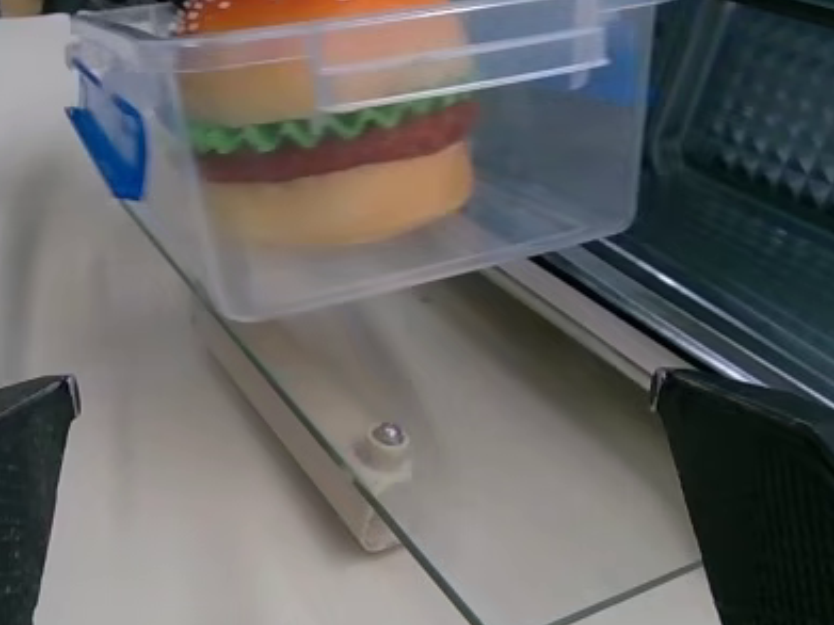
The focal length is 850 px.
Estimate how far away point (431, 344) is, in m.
0.357
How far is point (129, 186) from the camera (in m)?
0.244
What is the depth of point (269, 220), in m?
0.211
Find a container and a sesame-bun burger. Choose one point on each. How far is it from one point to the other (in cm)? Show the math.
Container: at (544, 52), depth ≈ 21.1 cm
Sesame-bun burger: at (297, 175), depth ≈ 20.6 cm
Gap in the image plane ≈ 7.0 cm
Depth gap = 21.1 - 20.6 = 0.5 cm
Straight-line distance = √(gap in the image plane² + depth gap²) = √(7.0² + 0.5²) = 7.0 cm
